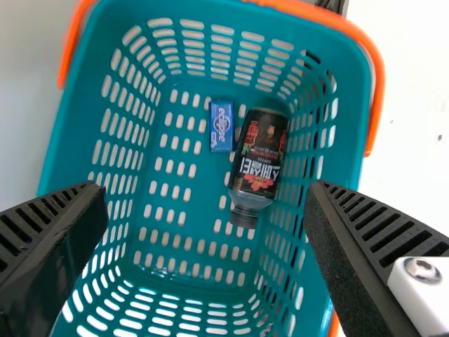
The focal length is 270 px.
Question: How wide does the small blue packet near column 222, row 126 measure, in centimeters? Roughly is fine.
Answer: approx. 4 centimeters

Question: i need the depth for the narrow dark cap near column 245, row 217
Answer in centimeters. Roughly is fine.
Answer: approx. 37 centimeters

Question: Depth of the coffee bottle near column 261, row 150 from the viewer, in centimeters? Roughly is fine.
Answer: approx. 36 centimeters

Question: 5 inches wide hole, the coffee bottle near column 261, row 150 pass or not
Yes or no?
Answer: yes

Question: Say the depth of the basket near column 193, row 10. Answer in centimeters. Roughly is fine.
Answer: approx. 27 centimeters

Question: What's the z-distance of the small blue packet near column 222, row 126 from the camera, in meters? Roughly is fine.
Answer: approx. 0.40 meters

